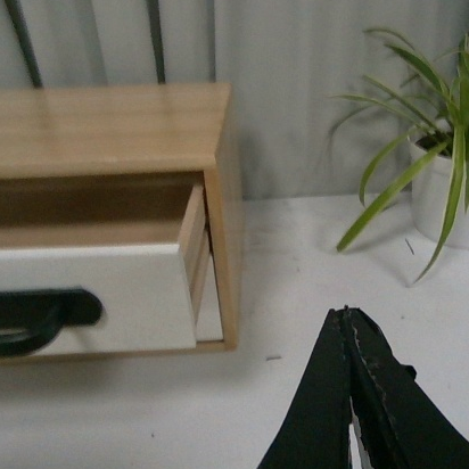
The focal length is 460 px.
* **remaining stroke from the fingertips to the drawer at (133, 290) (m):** 0.14
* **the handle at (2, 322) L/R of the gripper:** left
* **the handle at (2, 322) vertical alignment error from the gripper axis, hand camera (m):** 0.11 down
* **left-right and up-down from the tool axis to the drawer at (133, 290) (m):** 0.10 left, then 0.10 down
